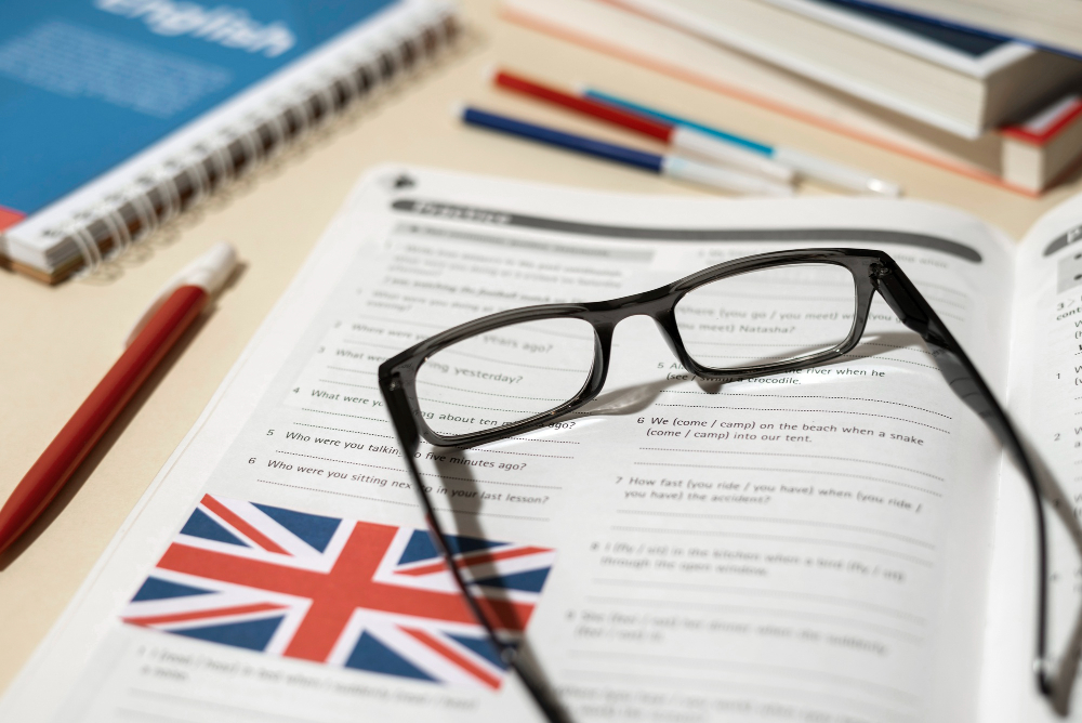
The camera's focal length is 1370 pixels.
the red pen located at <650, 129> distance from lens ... 52 centimetres
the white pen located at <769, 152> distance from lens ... 50 centimetres
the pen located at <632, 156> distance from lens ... 51 centimetres
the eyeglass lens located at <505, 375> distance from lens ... 42 centimetres
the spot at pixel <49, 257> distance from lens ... 46 centimetres
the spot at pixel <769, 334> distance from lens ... 43 centimetres
